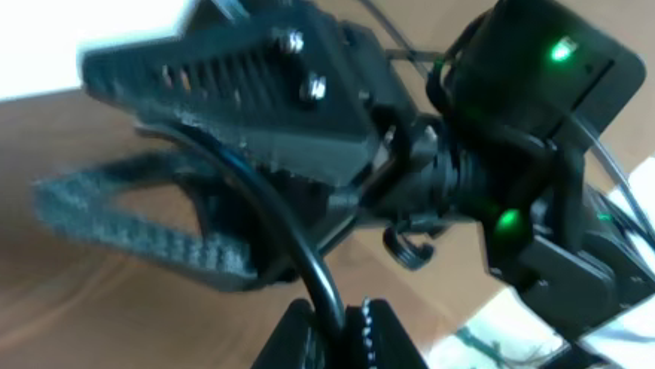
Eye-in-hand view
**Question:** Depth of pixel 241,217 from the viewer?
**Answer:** 7.5 inches

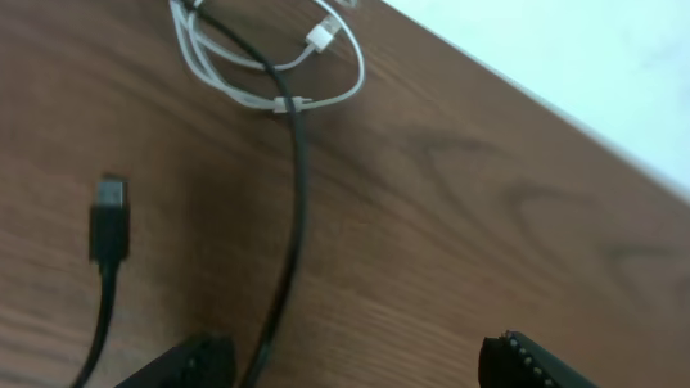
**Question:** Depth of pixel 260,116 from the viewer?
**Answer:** 10.1 inches

